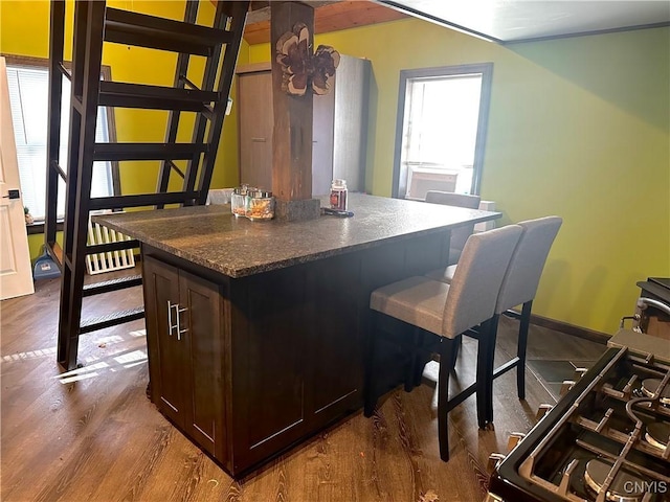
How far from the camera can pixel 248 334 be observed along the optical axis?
1.78 m

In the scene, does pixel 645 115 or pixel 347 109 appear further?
pixel 347 109

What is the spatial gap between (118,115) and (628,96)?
4407 mm

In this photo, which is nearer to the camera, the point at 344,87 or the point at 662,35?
the point at 662,35

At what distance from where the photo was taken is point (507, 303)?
231cm

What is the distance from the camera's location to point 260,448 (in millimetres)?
1962

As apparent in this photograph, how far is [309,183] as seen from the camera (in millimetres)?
2330

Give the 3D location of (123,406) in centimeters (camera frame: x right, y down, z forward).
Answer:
(-113, 83, 246)

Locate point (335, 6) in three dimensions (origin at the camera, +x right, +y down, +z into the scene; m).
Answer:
(0.00, -2.30, 4.35)

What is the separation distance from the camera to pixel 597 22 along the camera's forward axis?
9.30 feet

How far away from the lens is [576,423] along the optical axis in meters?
0.83

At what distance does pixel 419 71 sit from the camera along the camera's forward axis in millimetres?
4016

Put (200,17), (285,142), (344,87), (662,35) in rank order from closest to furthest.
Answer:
(285,142) < (662,35) < (344,87) < (200,17)

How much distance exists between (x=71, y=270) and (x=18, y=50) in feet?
8.52

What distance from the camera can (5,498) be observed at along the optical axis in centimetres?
183

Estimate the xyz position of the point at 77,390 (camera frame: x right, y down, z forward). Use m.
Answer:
(-1.44, 0.78, 2.59)

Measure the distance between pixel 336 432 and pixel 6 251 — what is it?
3.35 metres

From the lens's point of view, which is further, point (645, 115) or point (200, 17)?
point (200, 17)

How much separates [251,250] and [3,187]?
3212 mm

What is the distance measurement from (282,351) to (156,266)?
69 centimetres

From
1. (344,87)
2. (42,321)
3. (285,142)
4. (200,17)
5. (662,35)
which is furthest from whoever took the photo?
(200,17)

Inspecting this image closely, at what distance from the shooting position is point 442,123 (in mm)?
4121

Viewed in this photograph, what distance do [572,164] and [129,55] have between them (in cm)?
416
